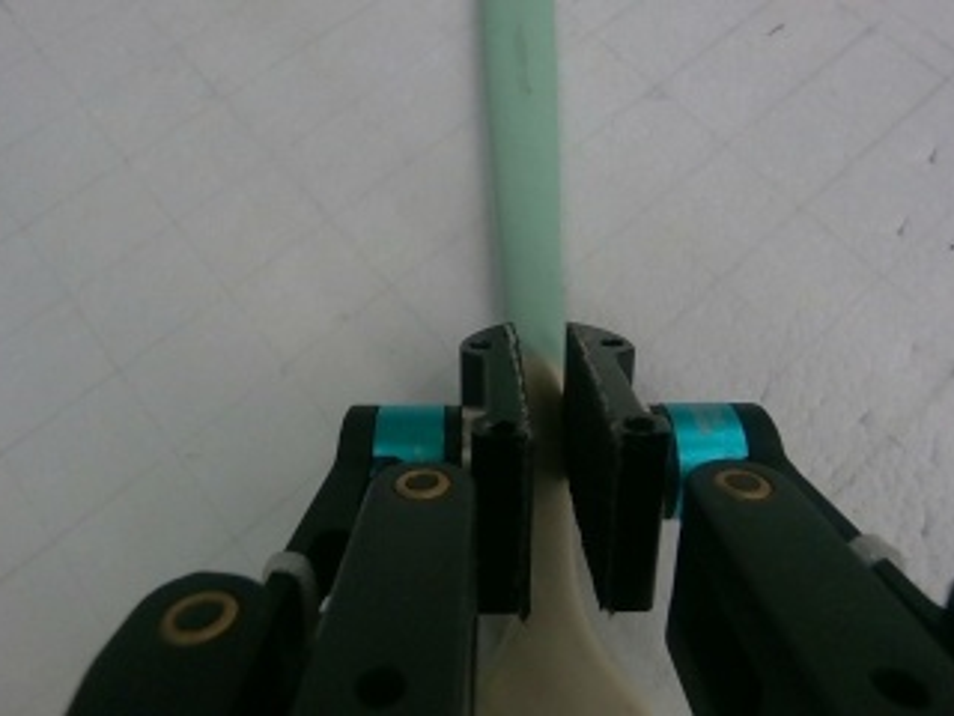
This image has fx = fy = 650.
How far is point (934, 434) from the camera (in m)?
0.111
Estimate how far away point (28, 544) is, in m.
0.107
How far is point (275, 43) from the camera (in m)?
0.142
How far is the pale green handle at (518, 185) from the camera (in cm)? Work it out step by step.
Actual size ~ 1.4 cm
Edge pixels: (488, 187), (559, 184)
Size in the image = sqrt((559 - 488)**2 + (187 - 184)**2) = 71 px
Distance = focal length * actual size / size in the image = 650 * 1.4 / 71 = 12.8 cm
